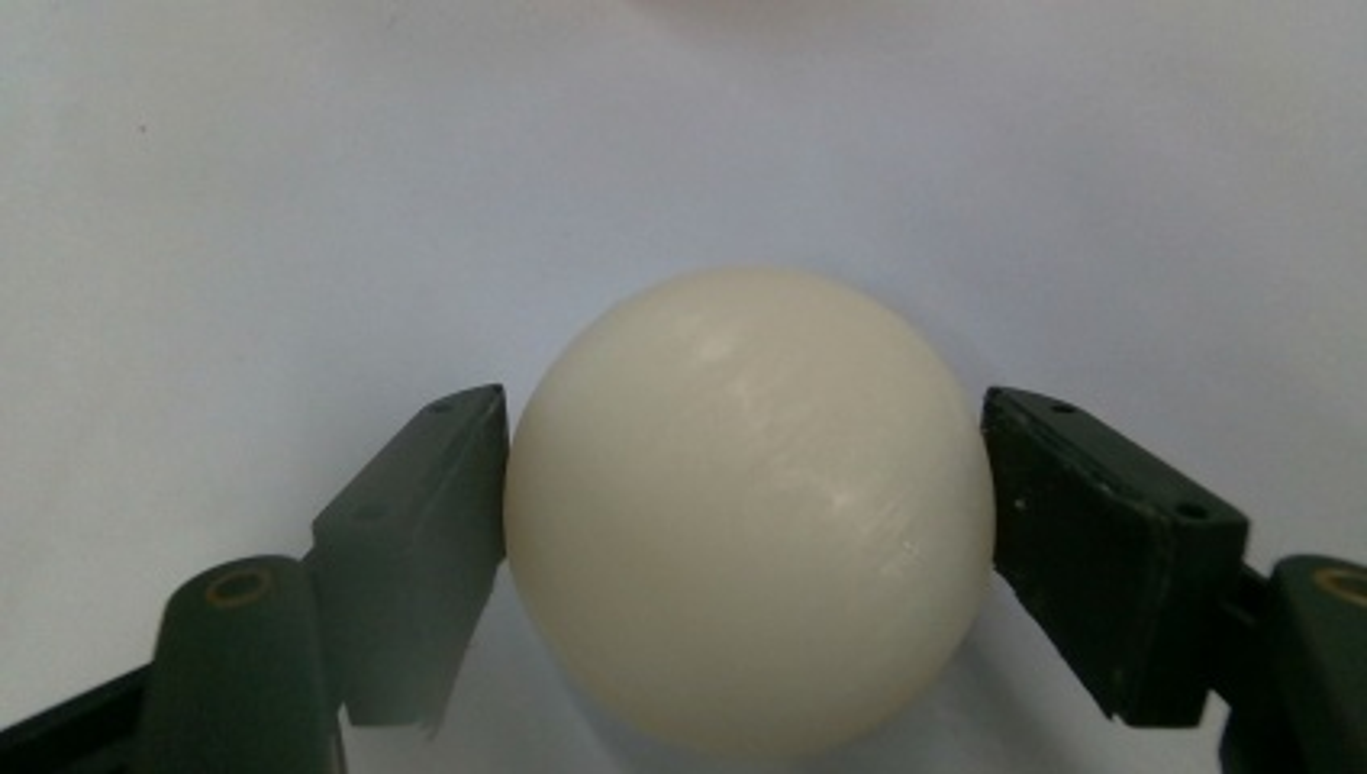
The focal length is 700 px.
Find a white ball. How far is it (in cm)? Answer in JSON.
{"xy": [746, 514], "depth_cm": 7.4}
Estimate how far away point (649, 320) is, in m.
0.083
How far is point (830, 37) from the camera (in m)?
0.155
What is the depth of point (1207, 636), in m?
0.067
